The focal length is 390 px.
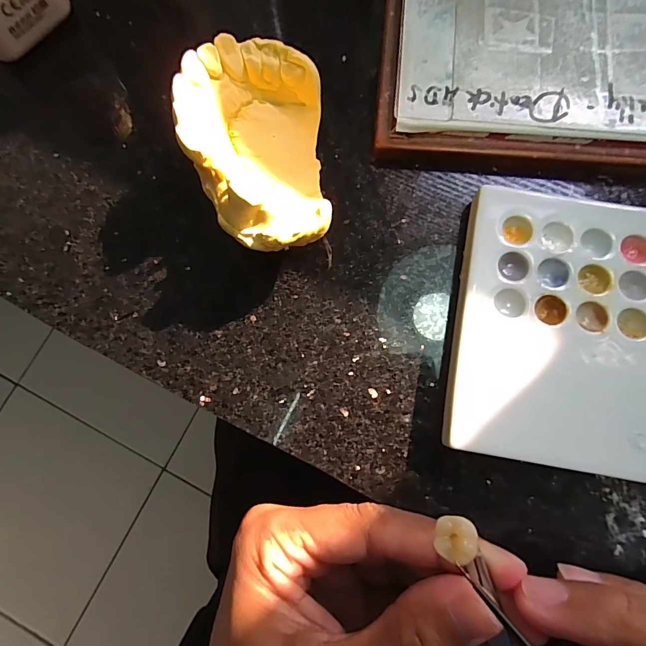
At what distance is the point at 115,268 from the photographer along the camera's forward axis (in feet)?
0.497

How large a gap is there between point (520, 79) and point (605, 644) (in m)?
0.178

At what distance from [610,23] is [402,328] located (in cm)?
14.3

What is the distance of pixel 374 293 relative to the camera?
0.486 feet

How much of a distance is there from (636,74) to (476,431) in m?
0.145

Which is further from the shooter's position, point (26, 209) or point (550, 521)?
point (26, 209)

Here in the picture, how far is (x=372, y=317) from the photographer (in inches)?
5.76

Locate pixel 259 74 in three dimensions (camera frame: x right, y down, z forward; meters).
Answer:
(-0.022, -0.087, 0.138)

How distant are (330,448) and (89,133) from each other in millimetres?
160

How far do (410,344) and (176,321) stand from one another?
0.285 feet

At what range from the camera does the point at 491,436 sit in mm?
126

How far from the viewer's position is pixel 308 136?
14.6 centimetres

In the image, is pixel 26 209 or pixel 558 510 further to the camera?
pixel 26 209

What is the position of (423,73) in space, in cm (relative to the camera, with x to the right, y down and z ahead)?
(3.8, -9.4, 14.9)

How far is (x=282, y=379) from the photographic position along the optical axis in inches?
5.62

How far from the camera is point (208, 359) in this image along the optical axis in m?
0.144

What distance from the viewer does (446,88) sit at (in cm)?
14.7

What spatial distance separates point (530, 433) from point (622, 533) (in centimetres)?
4.7

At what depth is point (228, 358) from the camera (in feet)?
0.475

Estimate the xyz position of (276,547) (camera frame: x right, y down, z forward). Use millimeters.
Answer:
(-16, 76, 133)
